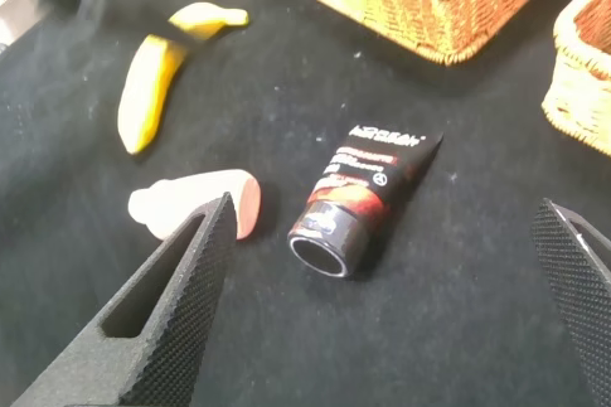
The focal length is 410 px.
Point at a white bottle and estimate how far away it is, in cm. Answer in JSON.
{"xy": [161, 206], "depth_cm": 32.5}
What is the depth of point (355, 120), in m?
0.34
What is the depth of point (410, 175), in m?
0.29
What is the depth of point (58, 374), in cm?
7.2
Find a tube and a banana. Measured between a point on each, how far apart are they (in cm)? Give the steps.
Tube: pixel (379, 158), depth ~ 28.5 cm
Banana: pixel (200, 18), depth ~ 42.4 cm
Gap across the image ~ 24.7 cm
Depth gap = 42.4 - 28.5 = 13.9 cm
Distance = sqrt(gap across the image**2 + depth gap**2) = sqrt(24.7**2 + 13.9**2) = 28.3 cm
